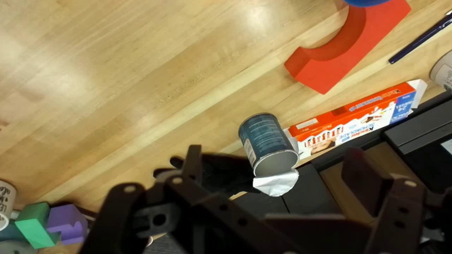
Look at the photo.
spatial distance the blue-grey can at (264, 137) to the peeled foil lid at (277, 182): 8.1 cm
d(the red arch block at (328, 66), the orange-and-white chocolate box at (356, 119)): 17.9 cm
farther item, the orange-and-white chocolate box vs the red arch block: the orange-and-white chocolate box
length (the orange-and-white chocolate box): 25.8 cm
